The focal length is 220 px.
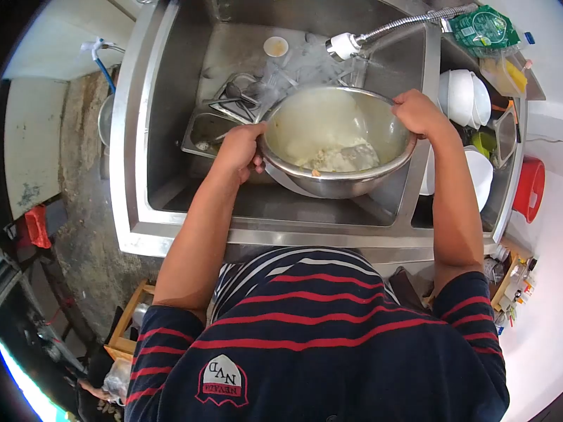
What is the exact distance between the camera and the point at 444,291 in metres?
0.255

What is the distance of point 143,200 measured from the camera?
337 millimetres

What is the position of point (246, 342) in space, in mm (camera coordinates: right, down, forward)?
(-37, 125, 178)

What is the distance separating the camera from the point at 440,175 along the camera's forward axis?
9.99 inches

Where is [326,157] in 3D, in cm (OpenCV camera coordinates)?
(9.3, -11.2, 43.6)

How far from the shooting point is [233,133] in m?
0.306

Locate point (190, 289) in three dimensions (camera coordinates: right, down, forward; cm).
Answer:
(-13.3, 11.1, 27.7)

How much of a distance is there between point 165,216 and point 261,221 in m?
0.180

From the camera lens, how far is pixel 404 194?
0.408 metres

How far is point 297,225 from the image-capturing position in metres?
0.393

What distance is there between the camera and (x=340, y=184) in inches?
15.08

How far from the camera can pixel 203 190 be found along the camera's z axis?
296 mm

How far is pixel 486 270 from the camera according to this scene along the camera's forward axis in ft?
3.902
